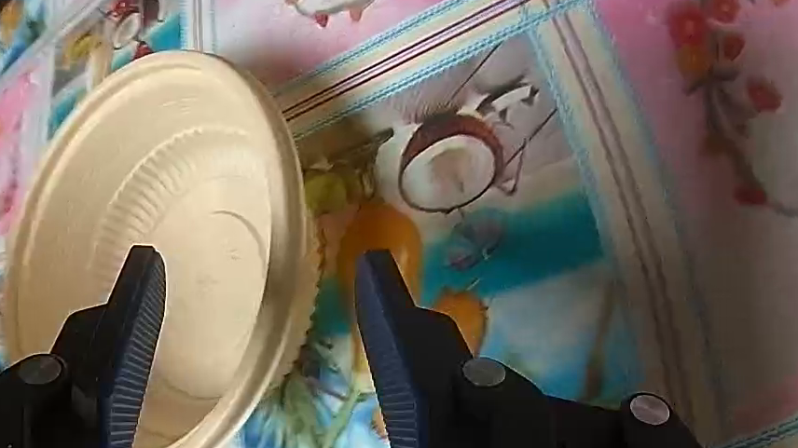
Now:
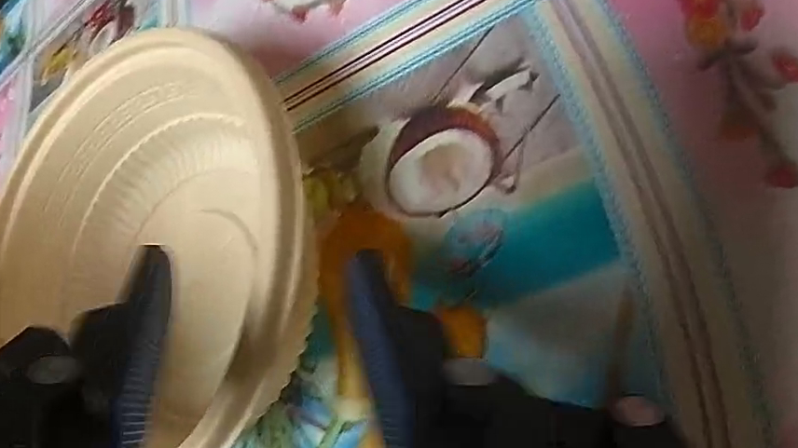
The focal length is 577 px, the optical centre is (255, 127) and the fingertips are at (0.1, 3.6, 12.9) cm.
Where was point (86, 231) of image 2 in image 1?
[105, 228]
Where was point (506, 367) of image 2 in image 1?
[503, 349]
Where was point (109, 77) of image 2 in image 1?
[125, 93]
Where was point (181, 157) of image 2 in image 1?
[194, 163]
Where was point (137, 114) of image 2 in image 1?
[152, 125]
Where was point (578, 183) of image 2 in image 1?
[570, 191]
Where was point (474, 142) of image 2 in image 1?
[479, 147]
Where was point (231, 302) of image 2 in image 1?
[243, 293]
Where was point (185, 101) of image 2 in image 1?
[197, 114]
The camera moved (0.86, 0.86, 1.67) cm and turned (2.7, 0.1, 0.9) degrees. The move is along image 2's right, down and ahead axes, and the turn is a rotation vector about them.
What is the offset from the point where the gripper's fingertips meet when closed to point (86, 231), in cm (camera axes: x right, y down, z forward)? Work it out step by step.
In image 1: (105, 228)
Lens distortion: too large to triangulate
Estimated depth ≈ 18.9 cm
Right of the camera ≈ -5.8 cm
Down from the camera ≈ 3.6 cm
From the fingertips = (right, down, depth) - fingertips = (-5.8, 3.6, 18.9) - (0.1, 3.6, 12.9) = (-5.9, 0.0, 6.0) cm
Would the fingertips close on that exact spot? no
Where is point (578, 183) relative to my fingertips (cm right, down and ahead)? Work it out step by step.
In image 1: (570, 191)
Lens distortion: significant, but it mostly cancels in the depth
With the camera's turn undone = (570, 191) rotated by (-2.7, -0.1, -0.9) degrees = (572, 214)
Shift in y = 214 - 183 = 31 px
Pixels from centre = 214 - 127 = 87 px
Depth = (focal length × move down - pixels from centre × move ahead) / shift = (577 × 0.86 - 87 × 1.67) / 31 = (496.22 - 145.29) / 31 = 350.93 / 31 = 11.3 cm
Right of the camera ≈ 7.2 cm
Down from the camera ≈ 1.3 cm
From the fingertips = (right, down, depth) - fingertips = (7.2, 1.3, 11.3) - (0.1, 3.6, 12.9) = (7.1, -2.3, -1.6) cm
Would the fingertips close on that exact spot? no
